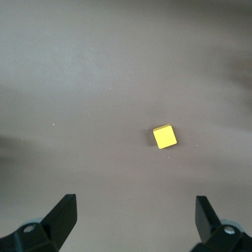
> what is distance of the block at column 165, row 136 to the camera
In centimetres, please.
52.7
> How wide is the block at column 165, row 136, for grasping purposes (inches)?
2.1
